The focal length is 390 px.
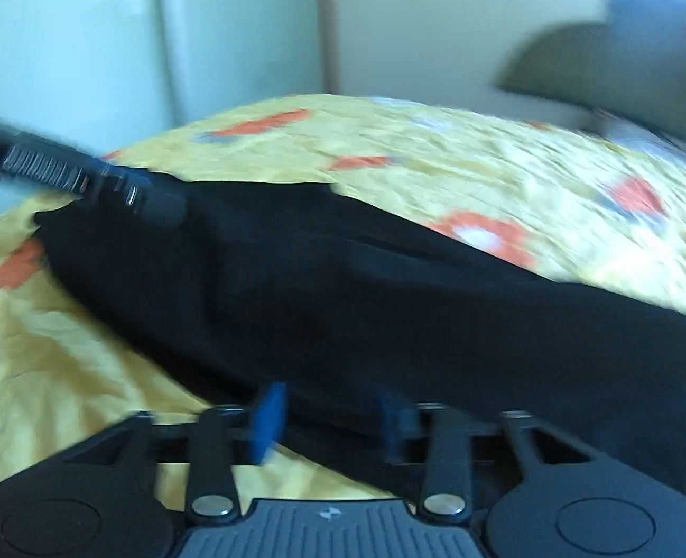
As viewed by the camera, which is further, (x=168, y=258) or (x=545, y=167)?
(x=545, y=167)

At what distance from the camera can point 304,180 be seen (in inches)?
15.97

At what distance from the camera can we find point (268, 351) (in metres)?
0.200

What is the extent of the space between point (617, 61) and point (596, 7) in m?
0.200

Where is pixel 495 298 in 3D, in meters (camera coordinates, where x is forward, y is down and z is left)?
(0.219, 0.010, -0.089)

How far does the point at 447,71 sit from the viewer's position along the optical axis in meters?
1.327

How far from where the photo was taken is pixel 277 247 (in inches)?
10.91

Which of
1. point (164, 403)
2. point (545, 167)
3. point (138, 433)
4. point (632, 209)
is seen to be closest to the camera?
point (138, 433)

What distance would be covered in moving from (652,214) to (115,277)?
1.726ft

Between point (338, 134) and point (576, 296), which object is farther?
point (338, 134)

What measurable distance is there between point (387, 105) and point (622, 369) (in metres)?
0.678

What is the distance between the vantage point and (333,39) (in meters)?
1.474

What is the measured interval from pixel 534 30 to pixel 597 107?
341mm

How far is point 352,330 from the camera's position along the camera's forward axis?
21.0 cm

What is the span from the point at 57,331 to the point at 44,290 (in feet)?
0.270

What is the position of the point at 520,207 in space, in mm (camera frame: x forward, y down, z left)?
(347, -69, -169)

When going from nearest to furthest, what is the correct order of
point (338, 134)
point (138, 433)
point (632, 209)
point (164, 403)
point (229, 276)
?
point (138, 433)
point (164, 403)
point (229, 276)
point (632, 209)
point (338, 134)

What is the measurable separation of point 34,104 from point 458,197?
97.0 cm

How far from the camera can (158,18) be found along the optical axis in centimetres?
85.8

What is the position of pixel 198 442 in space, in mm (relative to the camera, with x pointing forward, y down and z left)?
(72, 33, 30)

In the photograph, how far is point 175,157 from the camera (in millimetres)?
499

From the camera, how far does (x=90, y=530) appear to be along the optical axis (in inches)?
1.66

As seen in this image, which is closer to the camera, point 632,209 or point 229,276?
point 229,276
